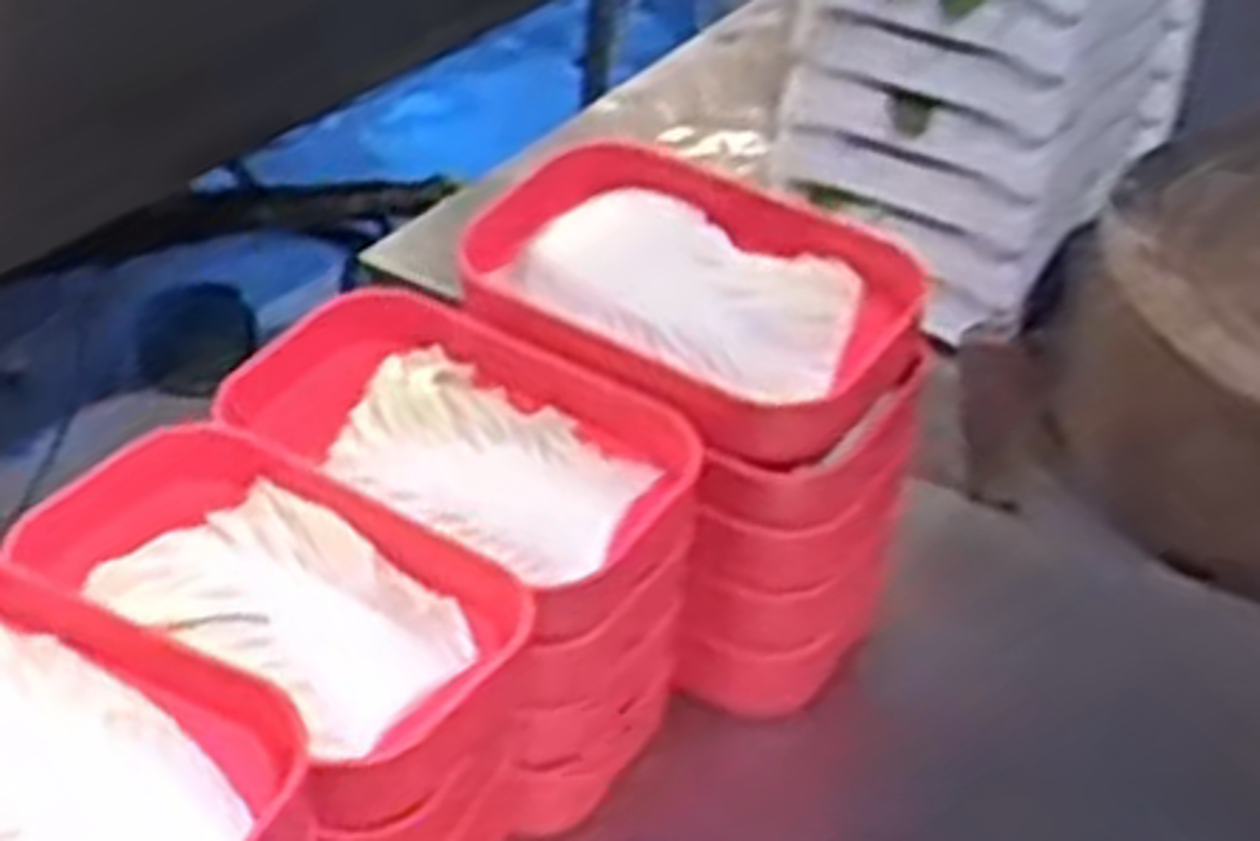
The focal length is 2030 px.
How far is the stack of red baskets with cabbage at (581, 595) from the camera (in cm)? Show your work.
Edge pixels: (314, 310), (637, 760)
Real span ≈ 22.7 cm
Apparent span = √((637 − 314)² + (760 − 310)²) = 554 px
Depth = focal length × real span ÷ apparent span = 2030 × 22.7 ÷ 554 = 83.2 cm
